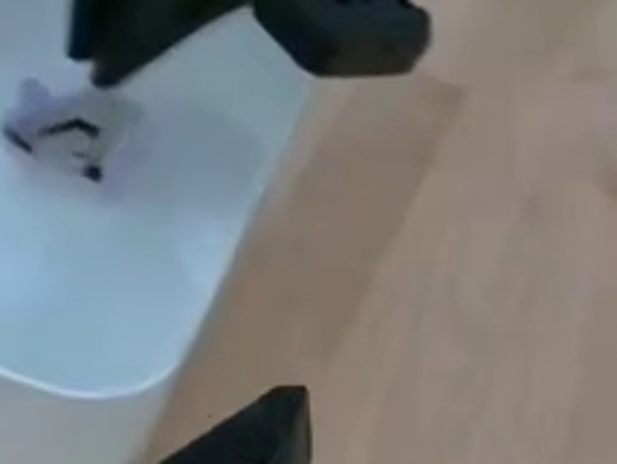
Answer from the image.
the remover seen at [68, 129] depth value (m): 0.370
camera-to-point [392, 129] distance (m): 0.434
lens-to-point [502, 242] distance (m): 0.405
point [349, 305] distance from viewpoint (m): 0.366
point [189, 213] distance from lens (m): 0.372
